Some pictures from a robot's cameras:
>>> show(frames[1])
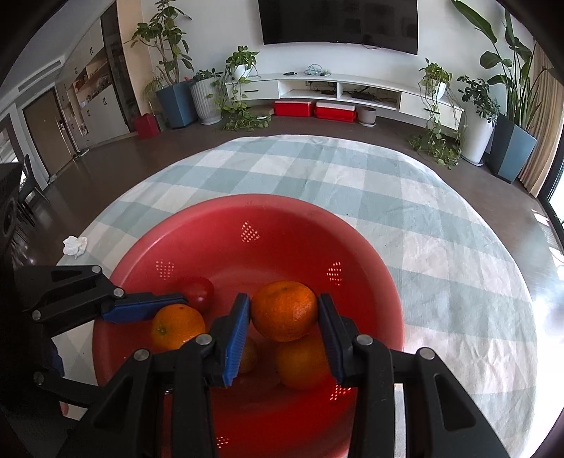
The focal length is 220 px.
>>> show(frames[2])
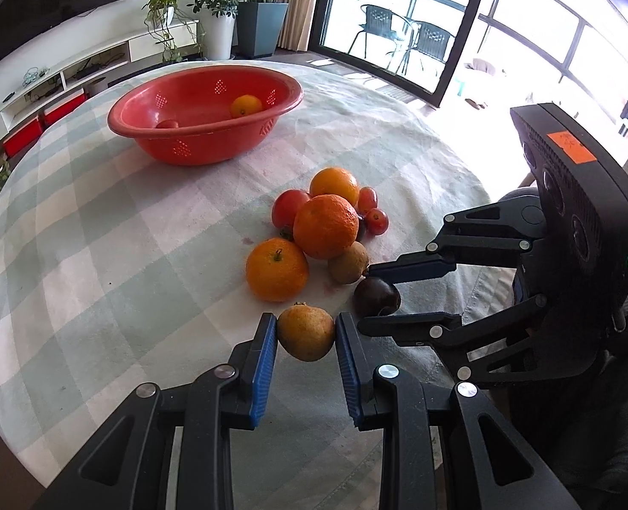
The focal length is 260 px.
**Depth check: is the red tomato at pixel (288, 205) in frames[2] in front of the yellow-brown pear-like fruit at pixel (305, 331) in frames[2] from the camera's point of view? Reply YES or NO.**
NO.

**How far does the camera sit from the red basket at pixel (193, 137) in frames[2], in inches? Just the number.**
6.5

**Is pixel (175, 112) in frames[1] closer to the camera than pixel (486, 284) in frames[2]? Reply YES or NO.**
NO.

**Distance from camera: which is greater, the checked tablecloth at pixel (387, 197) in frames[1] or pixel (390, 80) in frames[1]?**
pixel (390, 80) in frames[1]

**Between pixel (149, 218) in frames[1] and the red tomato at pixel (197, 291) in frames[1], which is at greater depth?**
pixel (149, 218) in frames[1]

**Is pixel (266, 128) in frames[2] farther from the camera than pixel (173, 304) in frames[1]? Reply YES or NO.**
YES.

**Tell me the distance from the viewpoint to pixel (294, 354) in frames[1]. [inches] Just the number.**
4.4

